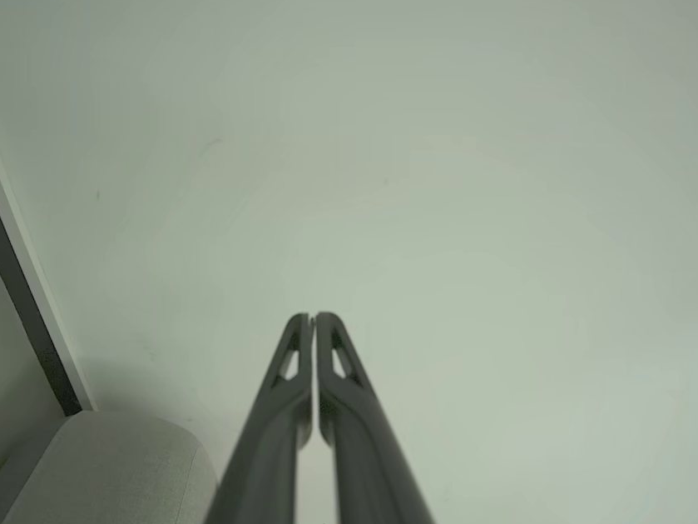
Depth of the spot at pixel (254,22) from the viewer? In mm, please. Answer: Roughly 496mm.
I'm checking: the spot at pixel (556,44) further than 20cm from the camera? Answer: Yes
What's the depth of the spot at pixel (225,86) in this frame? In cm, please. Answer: The camera is 52.4cm from the spot at pixel (225,86).
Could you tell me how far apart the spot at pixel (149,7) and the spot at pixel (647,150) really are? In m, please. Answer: Roughly 0.679m.
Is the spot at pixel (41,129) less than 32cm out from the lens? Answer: No
